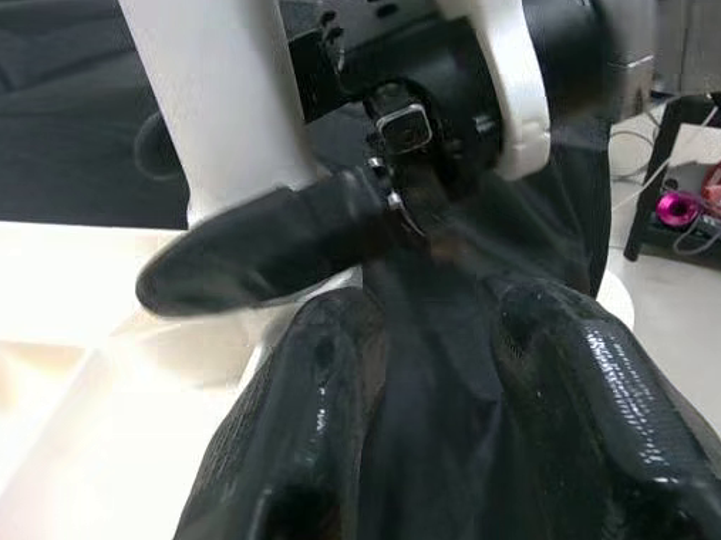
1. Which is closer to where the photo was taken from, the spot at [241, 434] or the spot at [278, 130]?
the spot at [241, 434]
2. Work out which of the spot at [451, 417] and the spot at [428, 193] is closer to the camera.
the spot at [428, 193]
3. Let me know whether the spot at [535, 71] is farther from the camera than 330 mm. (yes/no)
no
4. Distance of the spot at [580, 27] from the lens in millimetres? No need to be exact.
~148 mm
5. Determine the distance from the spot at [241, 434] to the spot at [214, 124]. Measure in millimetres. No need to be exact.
~114 mm
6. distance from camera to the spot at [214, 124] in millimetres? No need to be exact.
~160 mm
